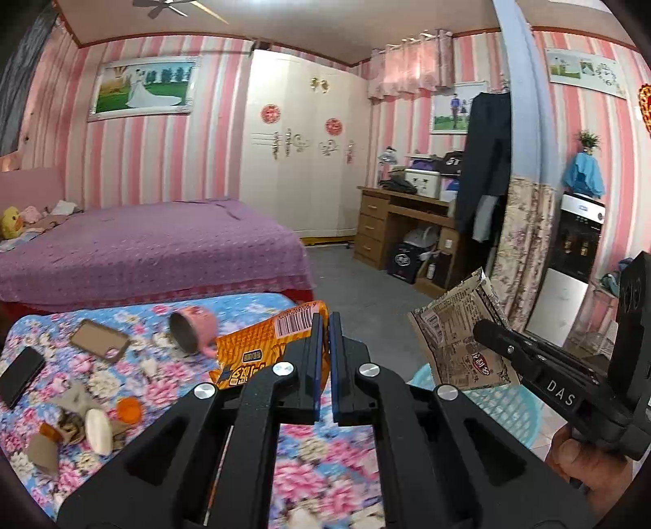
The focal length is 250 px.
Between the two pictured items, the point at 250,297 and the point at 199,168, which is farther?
the point at 199,168

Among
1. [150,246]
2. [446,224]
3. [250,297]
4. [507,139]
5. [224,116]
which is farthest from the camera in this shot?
[224,116]

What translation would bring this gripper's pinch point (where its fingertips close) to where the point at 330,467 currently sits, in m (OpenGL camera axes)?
(0.006, -0.199, -0.080)

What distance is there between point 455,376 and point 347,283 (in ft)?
5.754

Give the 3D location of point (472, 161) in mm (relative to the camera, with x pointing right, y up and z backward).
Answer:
(908, 600, -1271)

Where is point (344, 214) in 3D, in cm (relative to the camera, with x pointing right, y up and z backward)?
(23.3, 53.6, -296.1)

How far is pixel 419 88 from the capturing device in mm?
2004

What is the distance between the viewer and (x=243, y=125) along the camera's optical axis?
208.7cm

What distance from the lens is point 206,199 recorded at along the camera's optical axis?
2.620 m

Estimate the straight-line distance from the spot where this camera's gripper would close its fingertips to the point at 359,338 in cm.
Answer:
120.8

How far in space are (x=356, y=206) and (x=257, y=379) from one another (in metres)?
3.053

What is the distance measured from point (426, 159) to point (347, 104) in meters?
1.230

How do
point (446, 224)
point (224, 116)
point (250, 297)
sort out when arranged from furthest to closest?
point (224, 116) → point (446, 224) → point (250, 297)

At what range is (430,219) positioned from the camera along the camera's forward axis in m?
1.750

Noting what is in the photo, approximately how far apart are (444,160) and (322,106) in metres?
1.434

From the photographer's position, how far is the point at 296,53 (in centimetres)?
248.6

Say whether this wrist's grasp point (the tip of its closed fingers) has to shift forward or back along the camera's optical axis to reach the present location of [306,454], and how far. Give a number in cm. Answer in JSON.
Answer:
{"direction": "forward", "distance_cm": 9.3}

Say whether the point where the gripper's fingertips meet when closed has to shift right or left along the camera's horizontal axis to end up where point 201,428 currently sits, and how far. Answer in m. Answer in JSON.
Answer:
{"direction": "left", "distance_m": 0.032}

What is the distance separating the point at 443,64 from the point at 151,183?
3.303 m

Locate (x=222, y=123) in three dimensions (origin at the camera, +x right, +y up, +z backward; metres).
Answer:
(-1.183, 1.567, -2.418)

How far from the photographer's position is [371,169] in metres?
2.953

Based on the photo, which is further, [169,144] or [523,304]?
[169,144]

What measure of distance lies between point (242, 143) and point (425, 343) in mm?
2391

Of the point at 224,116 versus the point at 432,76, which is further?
the point at 224,116

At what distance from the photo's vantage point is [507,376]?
0.440 feet

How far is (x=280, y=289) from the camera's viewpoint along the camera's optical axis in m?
1.188

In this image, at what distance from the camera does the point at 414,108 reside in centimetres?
224.7
